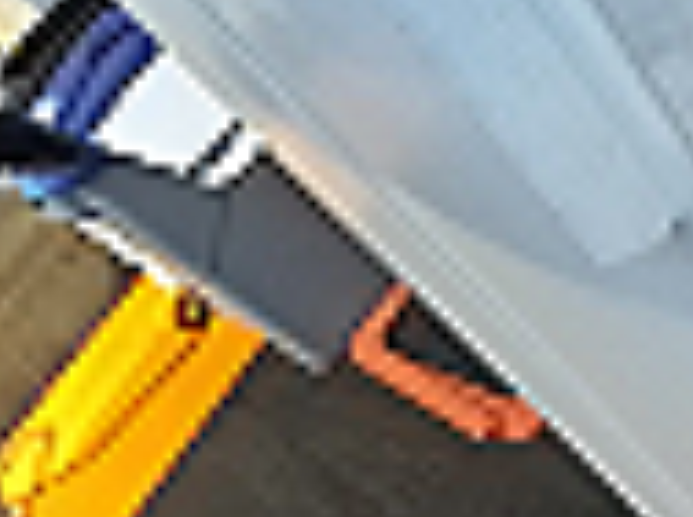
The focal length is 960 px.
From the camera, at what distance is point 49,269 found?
9.535ft

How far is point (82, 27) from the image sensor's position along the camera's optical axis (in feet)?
5.976

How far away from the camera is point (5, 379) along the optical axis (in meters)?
2.643

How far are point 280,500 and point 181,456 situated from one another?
0.326 m

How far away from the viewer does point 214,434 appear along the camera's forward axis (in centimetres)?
197.0

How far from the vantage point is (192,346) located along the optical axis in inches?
86.19

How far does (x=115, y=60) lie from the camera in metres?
1.574

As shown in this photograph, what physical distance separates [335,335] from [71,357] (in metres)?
0.936

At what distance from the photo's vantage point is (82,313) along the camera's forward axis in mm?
2611

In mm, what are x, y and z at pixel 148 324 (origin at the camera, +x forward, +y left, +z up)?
(2347, 455, -150)

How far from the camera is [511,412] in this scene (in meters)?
1.508

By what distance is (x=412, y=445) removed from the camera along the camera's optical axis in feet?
5.343

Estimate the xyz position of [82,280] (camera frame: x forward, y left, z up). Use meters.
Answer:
(2.736, 0.708, -0.054)

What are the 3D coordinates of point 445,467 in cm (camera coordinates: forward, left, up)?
(155.3, -16.2, -33.0)
